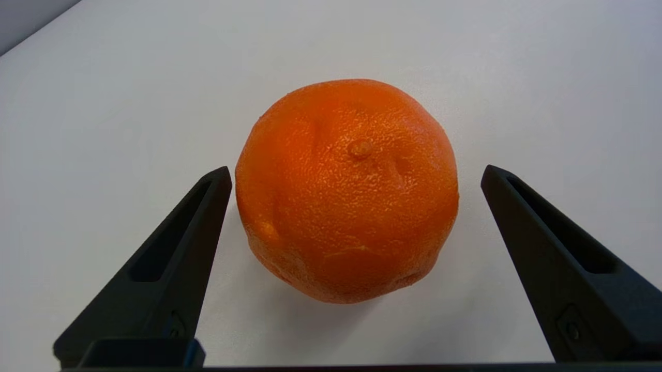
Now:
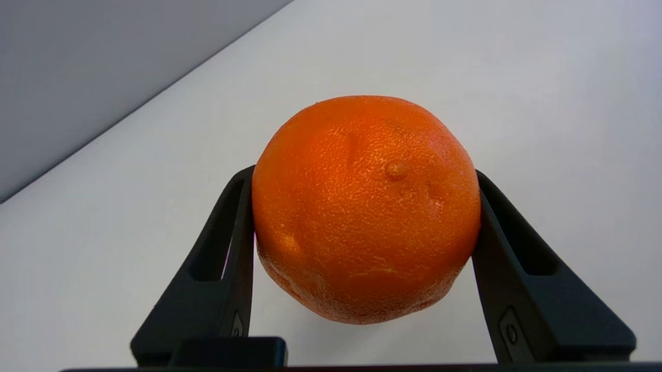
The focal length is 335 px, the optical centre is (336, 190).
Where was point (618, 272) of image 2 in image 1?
[633, 253]
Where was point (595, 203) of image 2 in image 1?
[600, 167]
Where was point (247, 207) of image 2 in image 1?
on the gripper
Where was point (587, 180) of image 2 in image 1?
[590, 139]
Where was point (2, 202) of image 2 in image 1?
out of view
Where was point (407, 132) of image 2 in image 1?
moved
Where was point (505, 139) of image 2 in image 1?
[485, 91]
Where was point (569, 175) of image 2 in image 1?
[568, 133]
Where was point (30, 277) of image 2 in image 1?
out of view
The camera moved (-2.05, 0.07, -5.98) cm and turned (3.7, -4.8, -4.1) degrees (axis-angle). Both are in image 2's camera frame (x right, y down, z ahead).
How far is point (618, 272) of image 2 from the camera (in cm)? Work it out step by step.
In image 1: (633, 253)
Lens distortion: small
Corrected for the turn = (633, 253) rotated by (-3.7, 4.8, 4.1) degrees = (686, 307)
Disparity in x = 686 − 618 = 68 px
Pixels from centre = 686 − 336 = 350 px
Depth = (focal length × move right − pixels from centre × move ahead) / disparity = (335 × (-2.05) − 350 × (-5.98)) / 68 = (-686.75 − (-2093)) / 68 = 1406.25 / 68 = 20.7 cm
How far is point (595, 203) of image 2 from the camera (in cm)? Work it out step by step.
In image 1: (600, 167)
Lens distortion: small
Corrected for the turn = (600, 167) rotated by (-3.7, 4.8, 4.1) degrees = (649, 209)
Disparity in x = 649 − 595 = 54 px
Pixels from centre = 649 − 336 = 313 px
Depth = (focal length × move right − pixels from centre × move ahead) / disparity = (335 × (-2.05) − 313 × (-5.98)) / 54 = (-686.75 − (-1871.74)) / 54 = 1184.99 / 54 = 21.9 cm
